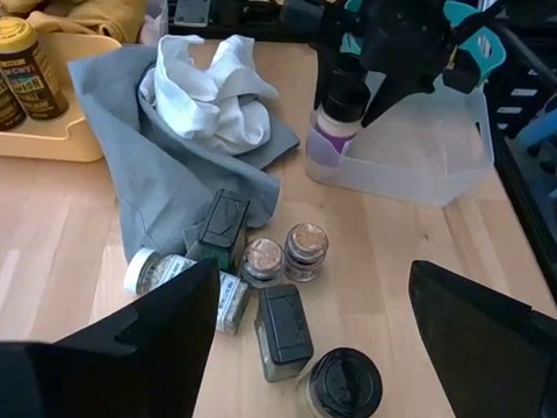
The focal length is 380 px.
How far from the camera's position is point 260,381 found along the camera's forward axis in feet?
1.077

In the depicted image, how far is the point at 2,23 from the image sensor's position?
38.6 cm

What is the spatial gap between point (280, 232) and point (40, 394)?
372mm

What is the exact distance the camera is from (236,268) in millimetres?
347

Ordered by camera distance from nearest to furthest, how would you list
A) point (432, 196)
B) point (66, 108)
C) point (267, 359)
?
1. point (267, 359)
2. point (432, 196)
3. point (66, 108)

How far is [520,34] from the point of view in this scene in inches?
25.22

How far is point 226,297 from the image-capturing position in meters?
0.322

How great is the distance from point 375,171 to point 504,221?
0.176m

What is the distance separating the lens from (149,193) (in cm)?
35.5

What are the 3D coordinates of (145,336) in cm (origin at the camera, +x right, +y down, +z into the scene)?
(-2.3, 2.2, 6.3)

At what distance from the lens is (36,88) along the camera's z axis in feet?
1.394

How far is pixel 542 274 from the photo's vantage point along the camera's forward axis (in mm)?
416

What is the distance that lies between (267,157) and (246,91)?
8.1cm

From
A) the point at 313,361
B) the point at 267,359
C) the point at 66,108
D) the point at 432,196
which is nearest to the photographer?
the point at 267,359

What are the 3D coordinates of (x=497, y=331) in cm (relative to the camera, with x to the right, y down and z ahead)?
(4.0, 2.2, 6.8)

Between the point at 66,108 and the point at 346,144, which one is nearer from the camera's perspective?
the point at 346,144

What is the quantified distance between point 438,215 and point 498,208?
8.1cm

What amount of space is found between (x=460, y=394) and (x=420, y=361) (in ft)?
0.995

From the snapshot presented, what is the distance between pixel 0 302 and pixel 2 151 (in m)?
0.175

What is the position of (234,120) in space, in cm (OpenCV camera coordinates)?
(-4.9, -9.9, 41.8)

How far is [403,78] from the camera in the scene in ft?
0.955

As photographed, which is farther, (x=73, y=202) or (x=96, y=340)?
(x=73, y=202)

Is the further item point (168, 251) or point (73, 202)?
point (73, 202)
